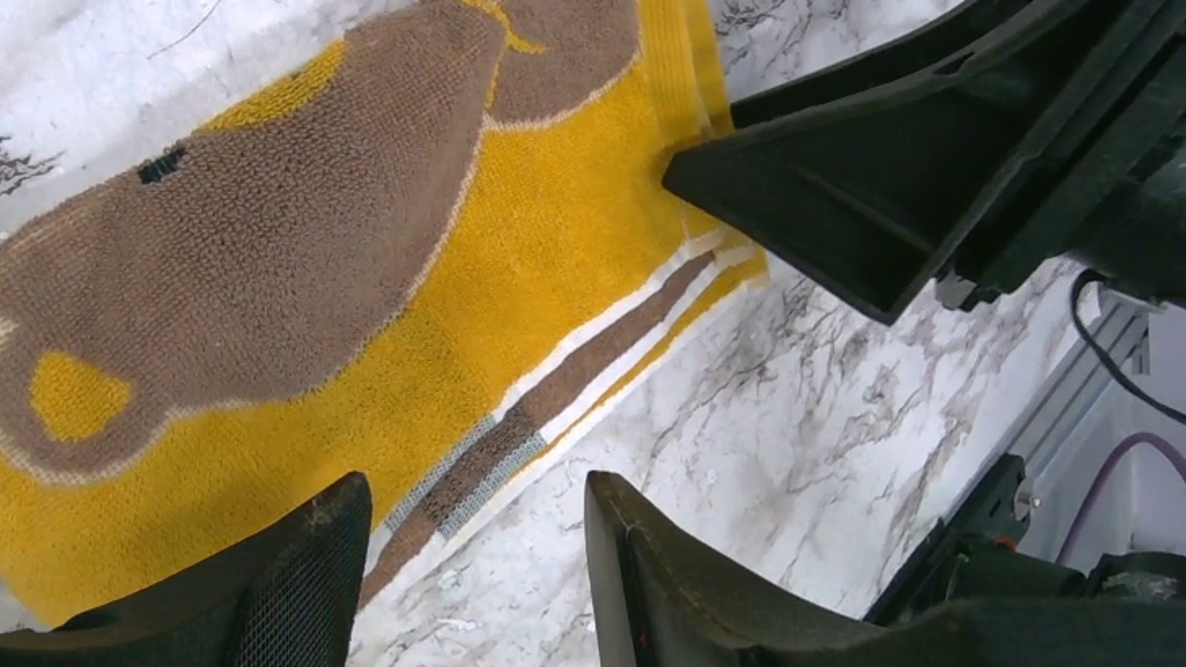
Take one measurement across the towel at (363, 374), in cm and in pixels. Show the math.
Physical size ~ 13.5 cm
Opposite edges: (214, 117), (455, 532)
Apparent size = sqrt((455 - 214)**2 + (532 - 117)**2) = 480 px
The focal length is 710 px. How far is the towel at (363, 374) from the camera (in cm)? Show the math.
Distance from the camera = focal length * physical size / apparent size = 710 * 13.5 / 480 = 20.0 cm
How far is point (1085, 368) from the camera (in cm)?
53.1
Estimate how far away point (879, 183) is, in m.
0.194
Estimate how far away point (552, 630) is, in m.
0.268
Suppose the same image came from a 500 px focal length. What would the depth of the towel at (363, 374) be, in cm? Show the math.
Distance from the camera = focal length * physical size / apparent size = 500 * 13.5 / 480 = 14.1 cm
